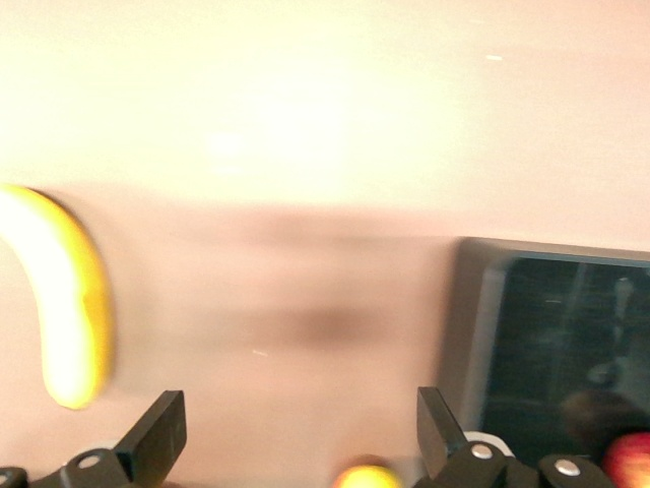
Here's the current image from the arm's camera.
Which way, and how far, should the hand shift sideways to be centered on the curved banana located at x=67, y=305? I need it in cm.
18.3 centimeters to the left
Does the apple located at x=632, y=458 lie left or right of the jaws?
Right
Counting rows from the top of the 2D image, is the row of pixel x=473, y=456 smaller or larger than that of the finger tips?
Larger
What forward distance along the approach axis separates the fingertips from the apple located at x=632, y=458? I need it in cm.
15.6 centimeters
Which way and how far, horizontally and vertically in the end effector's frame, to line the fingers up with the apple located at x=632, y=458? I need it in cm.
26.6 centimeters to the right and 12.8 centimeters down
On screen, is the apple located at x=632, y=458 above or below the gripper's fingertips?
Below
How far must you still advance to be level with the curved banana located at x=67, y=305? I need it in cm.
12.5 centimeters
